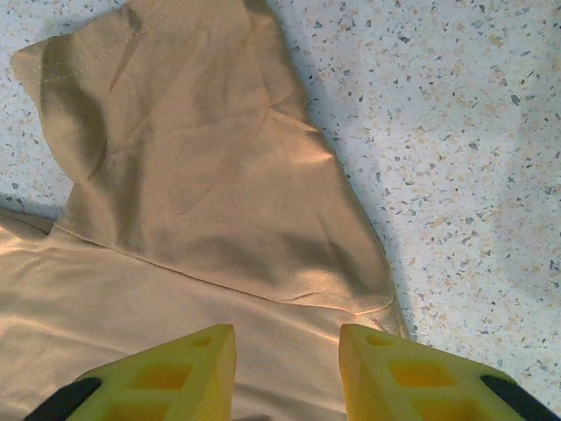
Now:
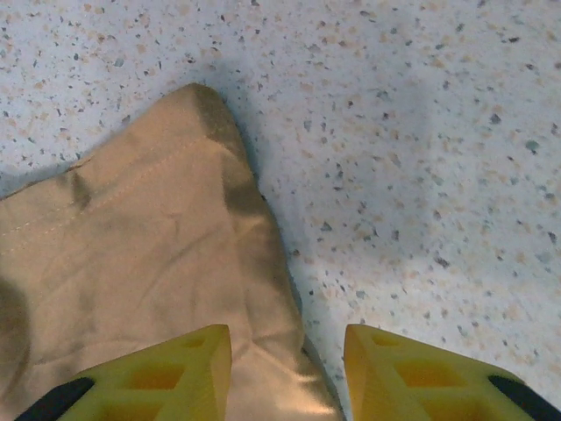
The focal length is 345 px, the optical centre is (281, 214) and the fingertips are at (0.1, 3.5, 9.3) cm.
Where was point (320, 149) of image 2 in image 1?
out of view
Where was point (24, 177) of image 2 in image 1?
[87, 21]
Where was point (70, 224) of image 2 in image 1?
[129, 43]
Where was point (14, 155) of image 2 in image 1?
[78, 5]
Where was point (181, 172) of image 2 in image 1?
out of view
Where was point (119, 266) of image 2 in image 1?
[169, 73]
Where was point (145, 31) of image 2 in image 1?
out of view
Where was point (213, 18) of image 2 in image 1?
out of view
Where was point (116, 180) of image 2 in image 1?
[160, 5]
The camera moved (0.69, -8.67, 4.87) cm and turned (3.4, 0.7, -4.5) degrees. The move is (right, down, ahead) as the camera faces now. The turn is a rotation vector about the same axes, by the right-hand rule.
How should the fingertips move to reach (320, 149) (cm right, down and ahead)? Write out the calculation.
In image 1: out of view, so can't triangulate
Estimated depth ≈ 11.8 cm
Right of the camera = (x − centre x) × depth ÷ focal length = (320 − 281) × 11.8 ÷ 345 = 1.3 cm
Down from the camera = (y − centre y) × depth ÷ focal length = (149 − 214) × 11.8 ÷ 345 = -2.2 cm
Offset = (right, down, depth) − fingertips = (1.3, -2.2, 11.8) − (0.1, 3.5, 9.3) = (1.2, -5.7, 2.5) cm
Between the fingers? no
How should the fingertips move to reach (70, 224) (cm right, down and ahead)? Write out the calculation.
In image 1: (129, 43)
Lens distortion: small
With the camera's turn undone = (129, 43) rotated by (-3.4, -0.7, 4.5) degrees = (141, 56)
Shift in y = 56 − 224 = -168 px
Pixels from centre = 56 − 214 = -158 px
Depth = (focal length × move down − pixels from centre × move ahead) ÷ shift = (345 × (-8.67) − (-158) × 4.87) ÷ (-168) = (-2991.15 − (-769.46)) ÷ (-168) = -2221.69 ÷ (-168) = 13.2 cm
Right of the camera = (x − centre x) × depth ÷ focal length = (70 − 281) × 13.2 ÷ 345 = -8.1 cm
Down from the camera = (y − centre y) × depth ÷ focal length = (224 − 214) × 13.2 ÷ 345 = 0.4 cm
Offset = (right, down, depth) − fingertips = (-8.1, 0.4, 13.2) − (0.1, 3.5, 9.3) = (-8.2, -3.1, 3.9) cm
Between the fingers? no
